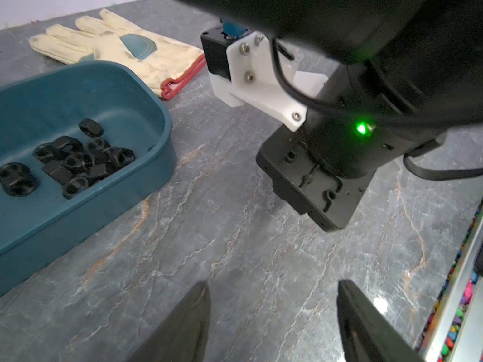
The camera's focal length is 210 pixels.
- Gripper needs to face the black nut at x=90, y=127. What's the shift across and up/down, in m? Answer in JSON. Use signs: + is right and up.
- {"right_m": -0.215, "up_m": 0.020}
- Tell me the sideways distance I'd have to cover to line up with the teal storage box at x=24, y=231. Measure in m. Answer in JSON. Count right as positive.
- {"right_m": -0.170}
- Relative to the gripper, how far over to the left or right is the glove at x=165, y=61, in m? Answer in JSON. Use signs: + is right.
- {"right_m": -0.173}
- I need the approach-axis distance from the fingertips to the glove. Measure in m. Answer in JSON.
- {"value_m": 0.323}
